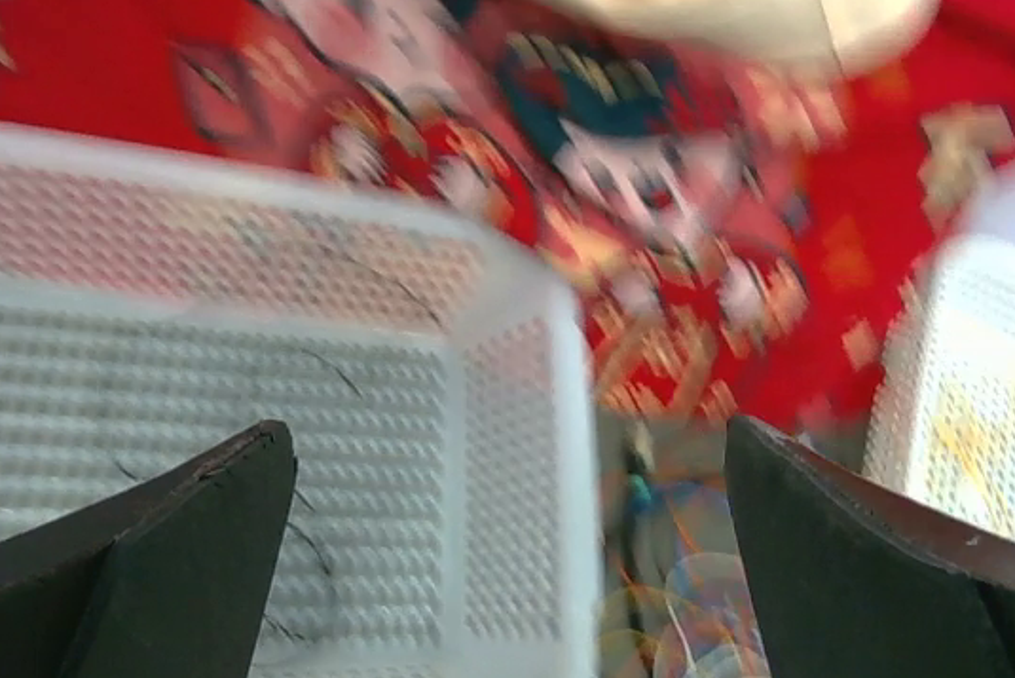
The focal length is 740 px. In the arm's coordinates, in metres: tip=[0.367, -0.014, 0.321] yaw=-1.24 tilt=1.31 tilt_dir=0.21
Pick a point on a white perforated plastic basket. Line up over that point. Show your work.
White perforated plastic basket: at (101, 306)
Going straight down, the gripper lands at: (301, 578)
Error right in the image ≈ -0.125 m
Error up in the image ≈ 0.137 m
Image right, in the arm's axes = (cos(yaw), sin(yaw)) = (cos(-1.24), sin(-1.24)) = (0.325, -0.946)
Image up, in the arm's axes = (-sin(yaw), cos(yaw)) = (0.946, 0.325)
Move = error right × image right + error up × image up = -0.125 × (0.325, -0.946) + 0.137 × (0.946, 0.325) = (0.089, 0.163) m
Goal = tip + move = (0.367, -0.014) + (0.089, 0.163) = (0.456, 0.149) m
Length of the move = √(0.089² + 0.163²) = 0.186 m
Lined up to begin with (within 0.02 m)? 0.186 ≥ 0.02, so no
